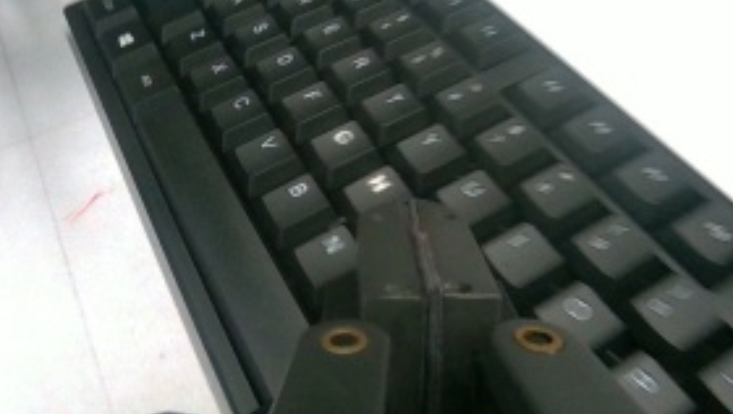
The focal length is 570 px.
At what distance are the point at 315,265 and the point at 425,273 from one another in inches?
2.18

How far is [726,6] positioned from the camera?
0.211 meters

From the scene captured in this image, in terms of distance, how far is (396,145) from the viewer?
0.500 ft

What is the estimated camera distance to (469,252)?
88 mm

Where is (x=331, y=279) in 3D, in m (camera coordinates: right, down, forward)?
(-0.008, 0.017, 0.131)

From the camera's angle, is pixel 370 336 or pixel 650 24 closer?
pixel 370 336

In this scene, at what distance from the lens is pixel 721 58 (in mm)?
196

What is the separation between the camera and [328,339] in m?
0.072

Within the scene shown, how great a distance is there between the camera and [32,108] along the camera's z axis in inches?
7.73

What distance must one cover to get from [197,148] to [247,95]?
2.2 centimetres

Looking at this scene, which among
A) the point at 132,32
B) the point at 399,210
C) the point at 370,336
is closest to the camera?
the point at 370,336

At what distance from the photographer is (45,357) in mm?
143

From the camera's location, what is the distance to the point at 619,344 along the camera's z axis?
11.8 cm

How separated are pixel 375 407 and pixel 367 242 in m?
0.036

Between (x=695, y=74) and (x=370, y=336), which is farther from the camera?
(x=695, y=74)

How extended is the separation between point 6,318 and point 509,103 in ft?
0.495

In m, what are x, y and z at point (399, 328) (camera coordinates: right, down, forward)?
(0.004, 0.017, 0.078)

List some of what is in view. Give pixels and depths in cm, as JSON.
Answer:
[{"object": "space bar", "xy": [197, 195], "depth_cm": 15.0}, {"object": "black keyboard", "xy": [352, 74], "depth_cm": 16.9}]
